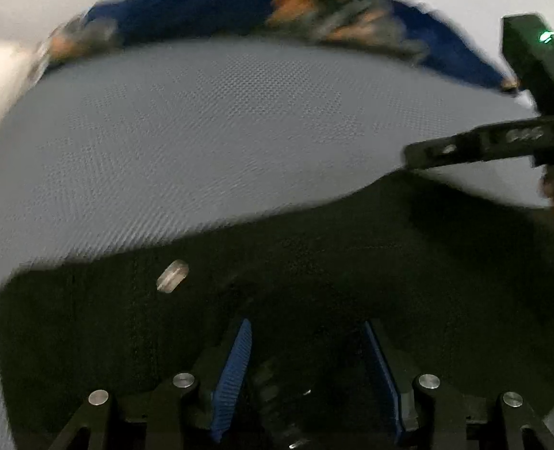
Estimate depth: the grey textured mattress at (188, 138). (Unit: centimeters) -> 22.6 centimeters
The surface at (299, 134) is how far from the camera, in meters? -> 0.245 meters
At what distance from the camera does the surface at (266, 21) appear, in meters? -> 0.398 meters
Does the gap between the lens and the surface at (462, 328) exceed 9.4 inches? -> no
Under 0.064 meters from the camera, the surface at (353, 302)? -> no
